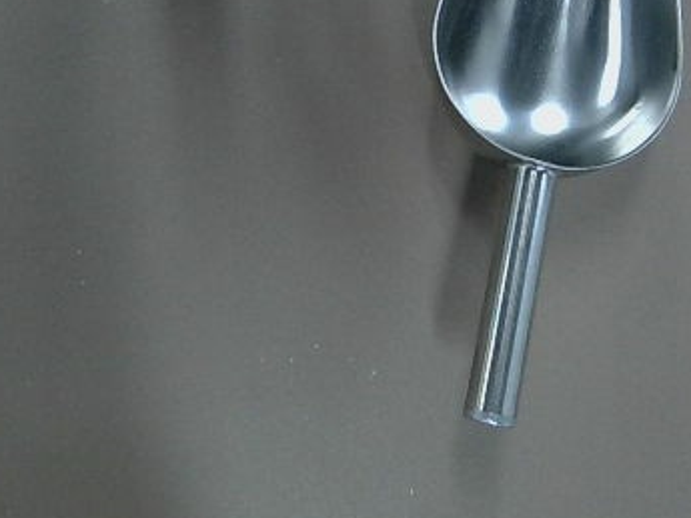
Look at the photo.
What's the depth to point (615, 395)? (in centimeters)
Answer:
About 38.6 centimeters.
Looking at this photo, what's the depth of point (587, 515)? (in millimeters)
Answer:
Estimated at 387 millimeters.
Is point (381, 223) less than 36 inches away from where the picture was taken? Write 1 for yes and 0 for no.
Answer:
1
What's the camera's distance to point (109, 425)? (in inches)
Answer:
Approximately 14.6 inches.
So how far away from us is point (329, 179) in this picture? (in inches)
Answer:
14.8 inches.
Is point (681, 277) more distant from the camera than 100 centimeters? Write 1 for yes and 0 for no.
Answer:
0
